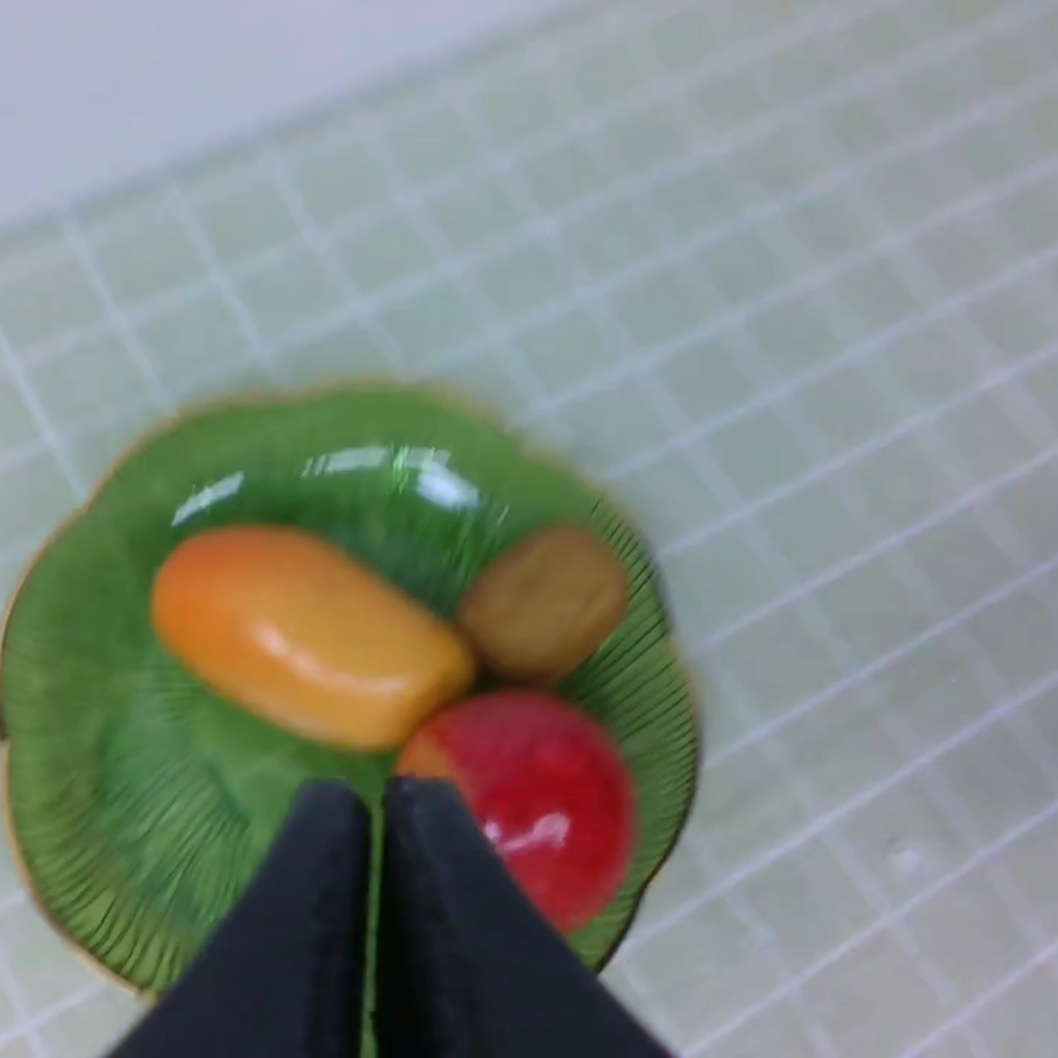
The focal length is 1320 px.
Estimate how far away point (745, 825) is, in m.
0.477
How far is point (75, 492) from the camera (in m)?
0.514
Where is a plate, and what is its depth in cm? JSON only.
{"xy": [146, 791], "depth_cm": 46.2}
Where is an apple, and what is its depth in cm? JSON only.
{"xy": [531, 761], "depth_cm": 39.5}
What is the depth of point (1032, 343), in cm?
57.7
